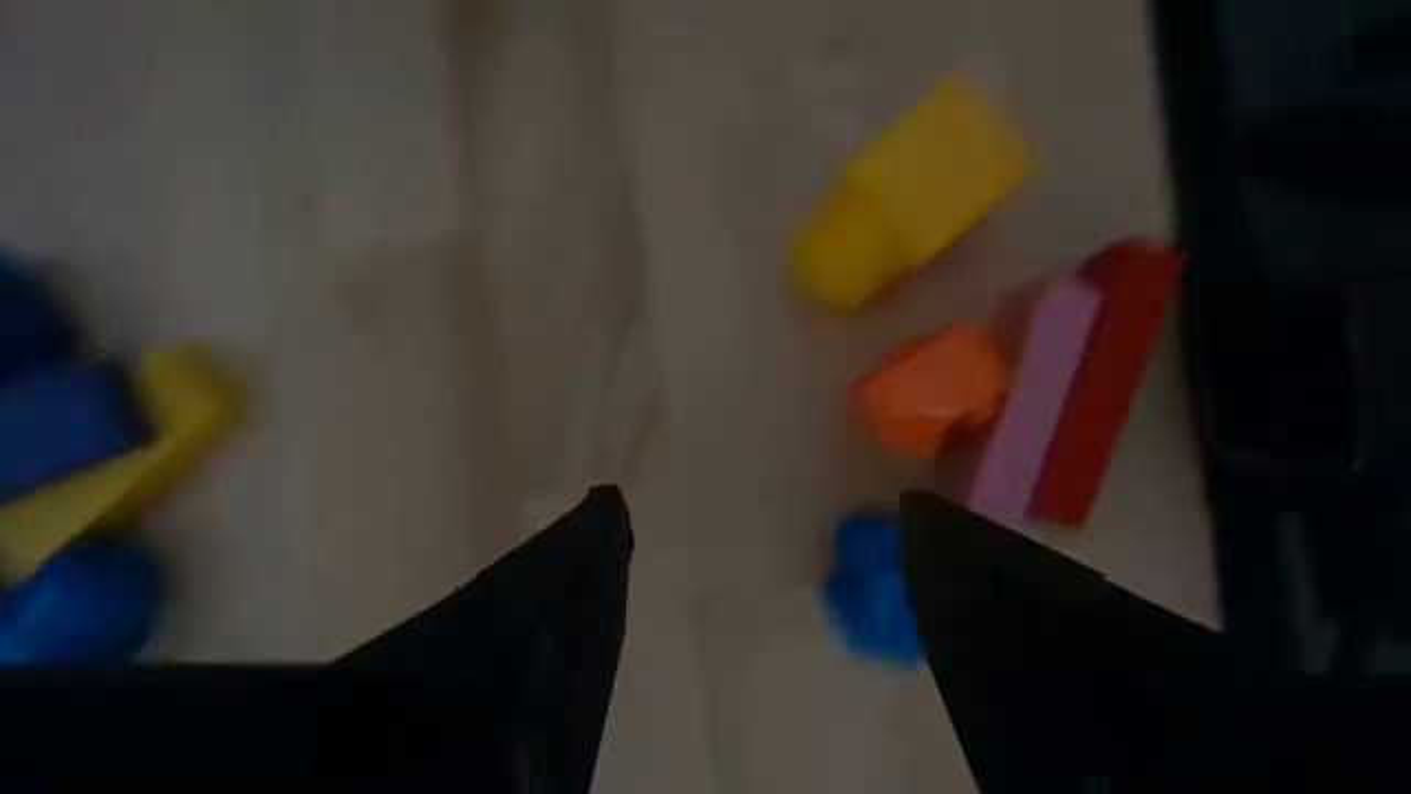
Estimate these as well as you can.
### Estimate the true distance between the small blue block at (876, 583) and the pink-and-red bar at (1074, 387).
approx. 2.9 inches

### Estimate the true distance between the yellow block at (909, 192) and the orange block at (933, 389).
approx. 2.0 inches

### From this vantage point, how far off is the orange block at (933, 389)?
approx. 7.1 inches

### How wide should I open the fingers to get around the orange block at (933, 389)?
approx. 1.5 inches

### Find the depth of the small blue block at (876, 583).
approx. 6.9 inches

